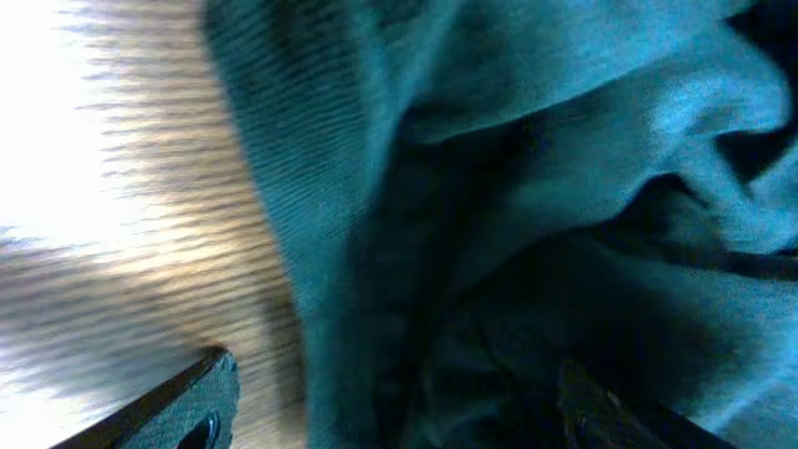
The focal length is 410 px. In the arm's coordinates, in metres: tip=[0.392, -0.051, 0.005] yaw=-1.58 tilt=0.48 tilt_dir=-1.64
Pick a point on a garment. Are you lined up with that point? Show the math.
Garment: pixel (483, 135)
Going straight down, the gripper lands at: (374, 335)
Gap right in the picture: about 0.024 m
Gap up in the picture: about 0.051 m
Picture right, in the arm's axes = (cos(yaw), sin(yaw)) = (cos(-1.58), sin(-1.58)) = (-0.009, -1.000)
Picture up, in the arm's axes = (-sin(yaw), cos(yaw)) = (1.000, -0.009)
Move = gap right * picture right + gap up * picture up = 0.024 * (-0.009, -1.000) + 0.051 * (1.000, -0.009) = (0.051, -0.024) m
New position = tip + move = (0.392, -0.051) + (0.051, -0.024) = (0.443, -0.075) m
Length of the move = sqrt(0.051^2 + (-0.024)^2) = 0.056 m
Lined up (within 0.02 m)? 0.056 >= 0.02, so no
